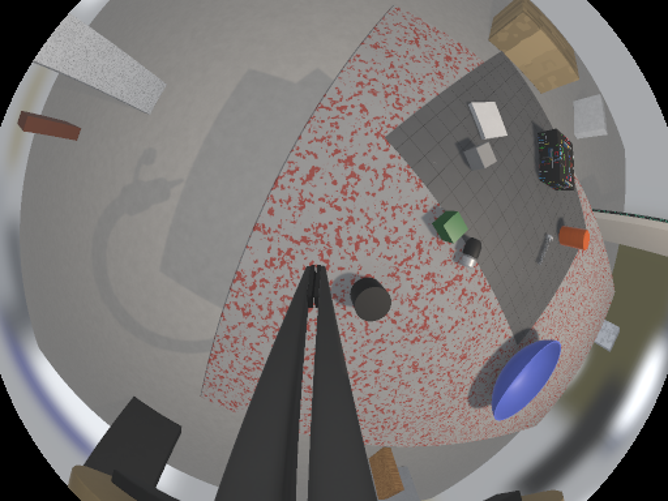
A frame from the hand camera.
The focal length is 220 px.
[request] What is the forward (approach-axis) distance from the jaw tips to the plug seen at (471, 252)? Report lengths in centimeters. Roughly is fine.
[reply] 8 centimeters
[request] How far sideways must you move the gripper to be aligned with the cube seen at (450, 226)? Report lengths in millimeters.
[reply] 131 millimeters right
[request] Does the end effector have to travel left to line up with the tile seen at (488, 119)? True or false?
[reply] False
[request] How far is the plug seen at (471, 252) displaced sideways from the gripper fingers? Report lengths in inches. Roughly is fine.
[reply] 7 inches right
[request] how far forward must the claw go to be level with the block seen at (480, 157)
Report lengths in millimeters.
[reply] 113 millimeters
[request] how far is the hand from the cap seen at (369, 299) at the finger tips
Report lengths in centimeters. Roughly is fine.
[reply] 10 centimeters
